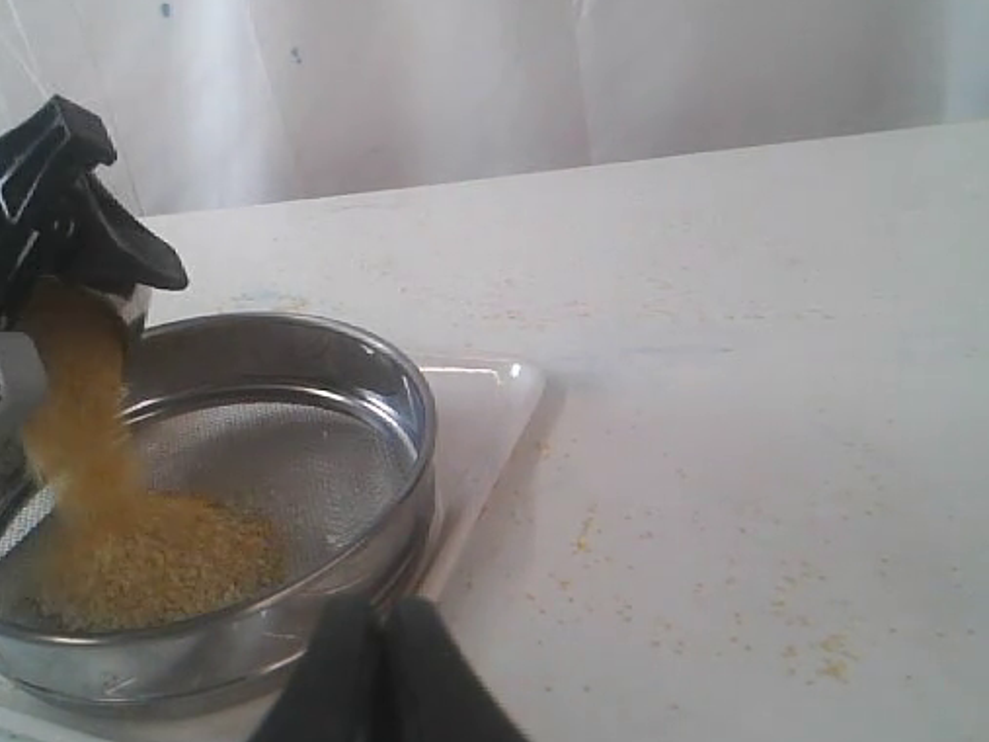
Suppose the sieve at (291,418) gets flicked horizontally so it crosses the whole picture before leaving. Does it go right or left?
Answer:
right
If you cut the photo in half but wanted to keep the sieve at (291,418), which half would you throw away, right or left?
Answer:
right
